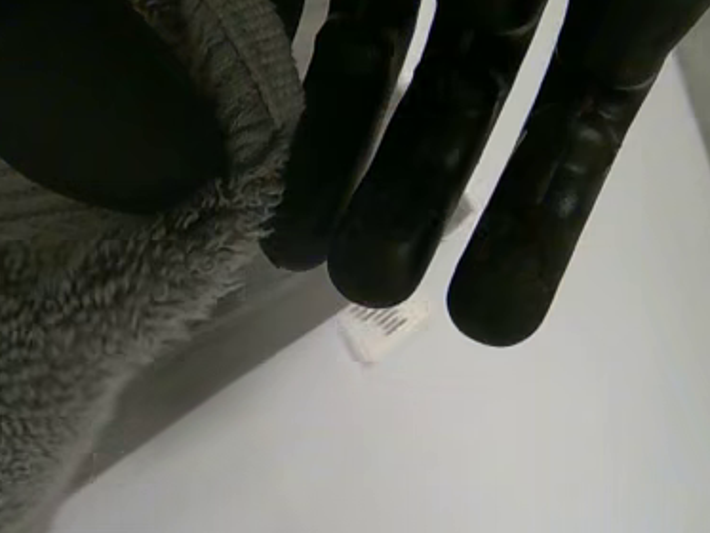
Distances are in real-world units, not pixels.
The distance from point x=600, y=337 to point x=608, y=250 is 0.06 metres.
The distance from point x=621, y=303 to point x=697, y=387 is 0.11 metres.
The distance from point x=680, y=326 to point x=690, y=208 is 0.10 metres.
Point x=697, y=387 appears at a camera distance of 0.53 metres.
